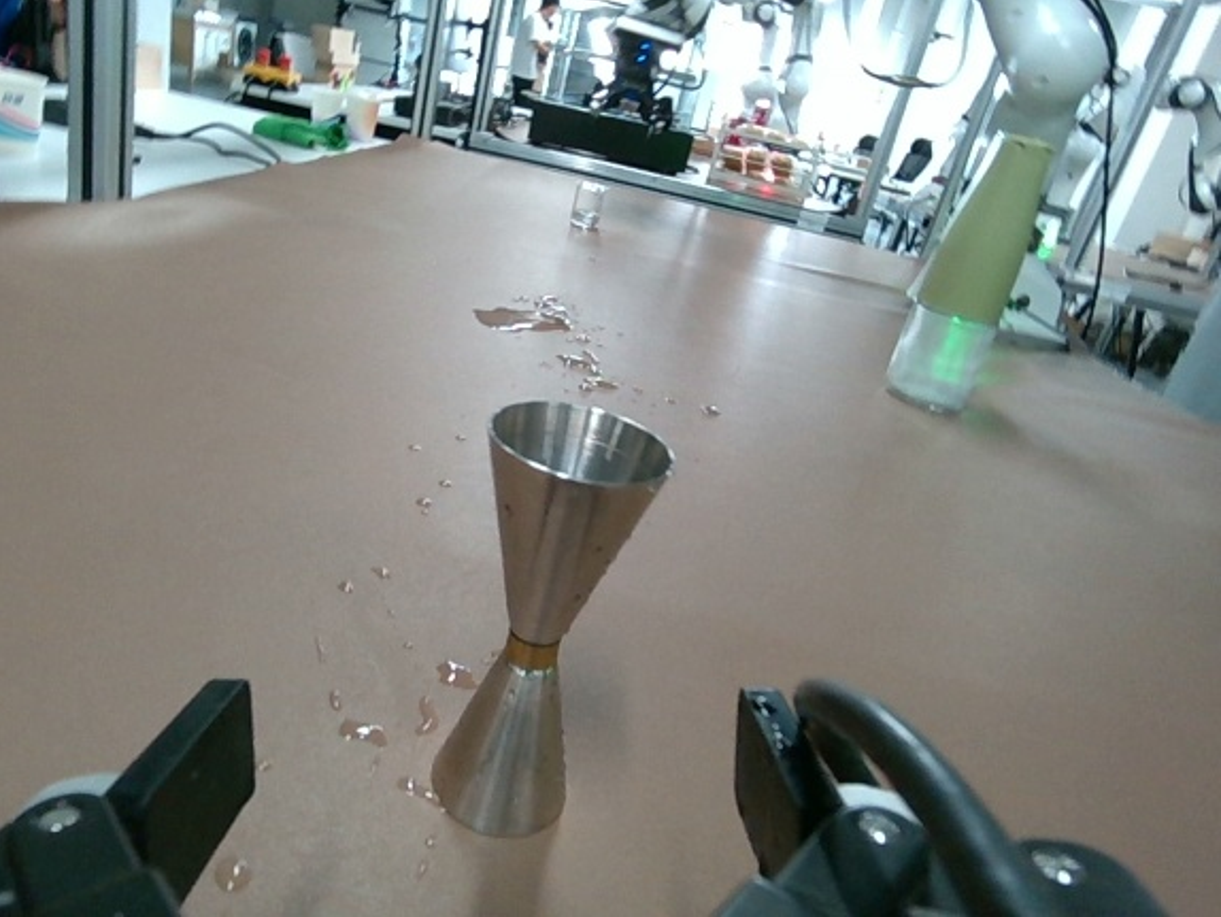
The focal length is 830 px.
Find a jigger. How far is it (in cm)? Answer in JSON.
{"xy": [505, 745], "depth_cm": 23.8}
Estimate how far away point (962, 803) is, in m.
0.097
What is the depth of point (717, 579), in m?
0.389
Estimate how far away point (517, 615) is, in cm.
22.4
